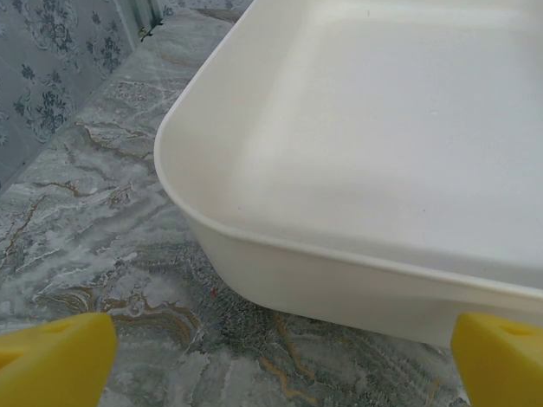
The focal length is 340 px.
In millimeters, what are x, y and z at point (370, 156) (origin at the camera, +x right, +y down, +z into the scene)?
(65, -31, 222)

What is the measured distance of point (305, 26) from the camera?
0.321 metres

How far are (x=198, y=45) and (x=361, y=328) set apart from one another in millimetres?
317

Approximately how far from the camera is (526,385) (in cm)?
6.6

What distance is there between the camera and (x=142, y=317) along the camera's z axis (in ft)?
0.540

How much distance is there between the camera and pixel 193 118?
0.150 meters

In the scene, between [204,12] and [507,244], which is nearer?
[507,244]

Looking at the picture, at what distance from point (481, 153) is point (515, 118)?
5.0 cm

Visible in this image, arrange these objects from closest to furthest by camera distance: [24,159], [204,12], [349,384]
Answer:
[349,384] → [24,159] → [204,12]

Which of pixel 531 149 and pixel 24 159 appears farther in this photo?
pixel 24 159

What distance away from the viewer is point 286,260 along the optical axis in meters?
0.102

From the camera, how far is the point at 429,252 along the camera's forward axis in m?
0.174

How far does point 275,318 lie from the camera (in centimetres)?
16.1

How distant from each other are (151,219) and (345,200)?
0.116m

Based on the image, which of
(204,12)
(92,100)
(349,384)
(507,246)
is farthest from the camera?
(204,12)

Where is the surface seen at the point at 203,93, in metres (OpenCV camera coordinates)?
(-0.031, -0.050, 0.156)

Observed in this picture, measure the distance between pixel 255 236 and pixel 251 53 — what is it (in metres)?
0.149

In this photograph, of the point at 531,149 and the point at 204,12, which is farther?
the point at 204,12

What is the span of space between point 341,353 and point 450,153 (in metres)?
0.148

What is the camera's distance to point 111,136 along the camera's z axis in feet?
0.842

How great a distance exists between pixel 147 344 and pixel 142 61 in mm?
278

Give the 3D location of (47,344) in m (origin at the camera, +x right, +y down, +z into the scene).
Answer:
(-0.048, 0.030, 0.073)

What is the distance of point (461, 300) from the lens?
0.094 m
